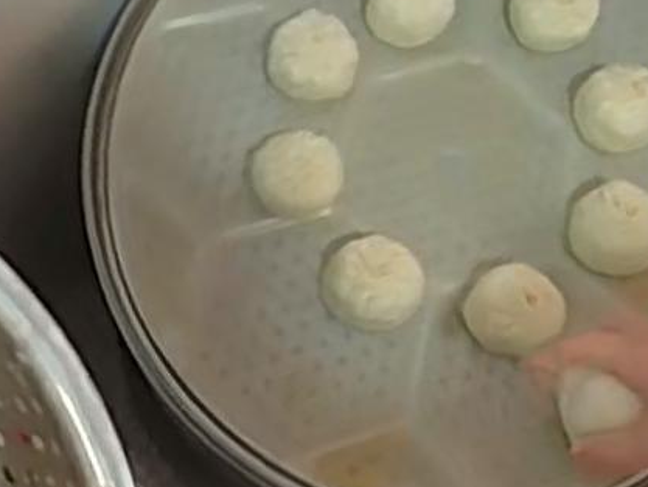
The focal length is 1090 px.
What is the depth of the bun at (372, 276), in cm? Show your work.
Edge pixels: (319, 282), (425, 282)
True span ≈ 7.4 cm
Span in pixels = 425 − 319 = 106 px
Depth = focal length × true span / span in pixels = 1090 × 7.4 / 106 = 76.1 cm
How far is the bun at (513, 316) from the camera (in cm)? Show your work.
Edge pixels: (459, 311), (567, 311)
True span ≈ 7.5 cm
Span in pixels = 567 − 459 = 108 px
Depth = focal length × true span / span in pixels = 1090 × 7.5 / 108 = 75.7 cm
